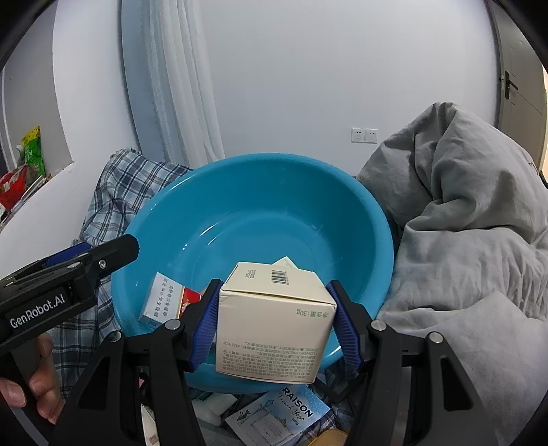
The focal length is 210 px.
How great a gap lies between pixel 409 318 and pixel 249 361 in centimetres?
11.3

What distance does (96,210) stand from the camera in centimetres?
34.0

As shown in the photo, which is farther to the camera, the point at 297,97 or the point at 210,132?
the point at 297,97

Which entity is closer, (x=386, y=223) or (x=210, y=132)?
(x=386, y=223)

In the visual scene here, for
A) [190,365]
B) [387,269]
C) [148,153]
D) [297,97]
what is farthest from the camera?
[297,97]

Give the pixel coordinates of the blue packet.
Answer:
[281,413]

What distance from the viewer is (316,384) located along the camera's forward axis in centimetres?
16.1

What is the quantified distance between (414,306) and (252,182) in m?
0.306

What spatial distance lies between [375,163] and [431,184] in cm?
11.5

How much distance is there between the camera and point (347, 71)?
0.864 metres

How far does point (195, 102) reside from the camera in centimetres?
65.7

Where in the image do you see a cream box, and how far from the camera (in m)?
[274, 323], 0.092 m

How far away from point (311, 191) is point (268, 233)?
0.319 feet

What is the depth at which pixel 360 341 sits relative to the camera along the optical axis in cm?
6.6

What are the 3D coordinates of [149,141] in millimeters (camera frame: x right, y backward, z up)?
(-457, -633, 322)

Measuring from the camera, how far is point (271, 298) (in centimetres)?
9.2

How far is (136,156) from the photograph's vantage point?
1.370 feet

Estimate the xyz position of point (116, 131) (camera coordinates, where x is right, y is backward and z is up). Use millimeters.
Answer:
(-555, -536, 348)

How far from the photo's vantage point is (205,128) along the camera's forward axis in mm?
767
